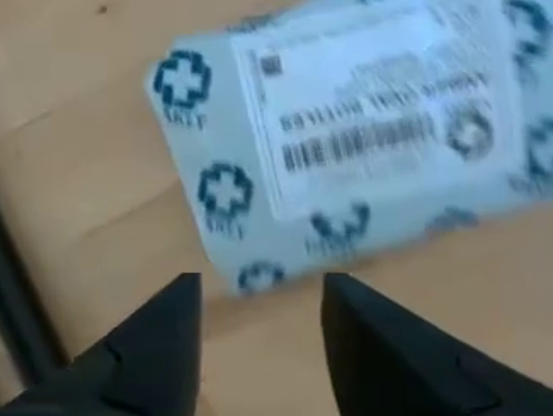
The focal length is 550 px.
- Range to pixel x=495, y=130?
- Roughly 23.5 cm
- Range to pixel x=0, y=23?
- Roughly 26.9 cm
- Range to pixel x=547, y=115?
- Roughly 23.7 cm
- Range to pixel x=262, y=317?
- Roughly 28.6 cm
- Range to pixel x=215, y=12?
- Roughly 27.3 cm
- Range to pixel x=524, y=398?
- Roughly 6.4 cm
